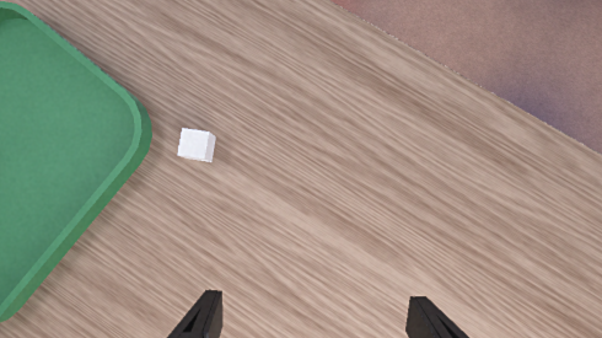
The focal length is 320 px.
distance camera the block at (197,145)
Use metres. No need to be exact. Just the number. 0.29
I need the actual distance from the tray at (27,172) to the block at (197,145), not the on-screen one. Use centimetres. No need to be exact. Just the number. 19
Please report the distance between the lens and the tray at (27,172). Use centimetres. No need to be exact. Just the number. 31
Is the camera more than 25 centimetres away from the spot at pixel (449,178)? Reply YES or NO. YES
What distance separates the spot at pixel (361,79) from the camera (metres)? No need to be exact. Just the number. 0.32
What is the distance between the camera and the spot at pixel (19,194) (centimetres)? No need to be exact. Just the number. 31
